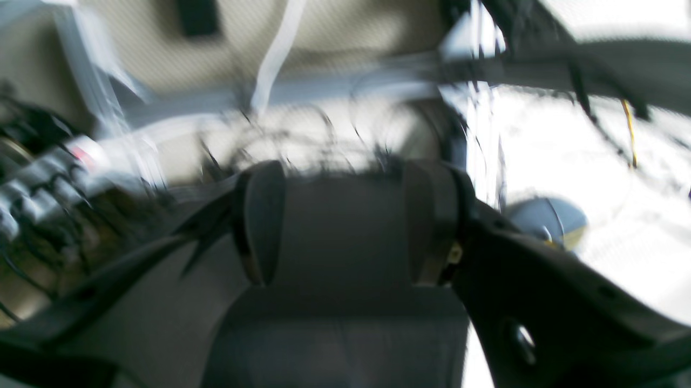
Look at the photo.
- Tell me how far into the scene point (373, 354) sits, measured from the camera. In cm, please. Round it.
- It's about 29 centimeters away.
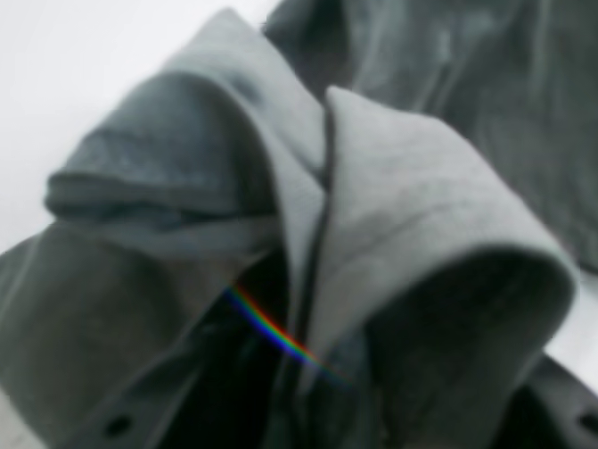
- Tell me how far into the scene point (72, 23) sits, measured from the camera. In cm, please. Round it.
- It's about 20 centimeters away.
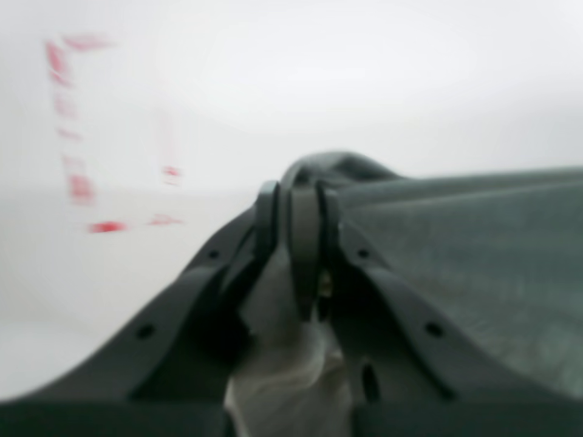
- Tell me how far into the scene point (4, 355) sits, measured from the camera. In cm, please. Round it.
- It's about 28 centimeters away.
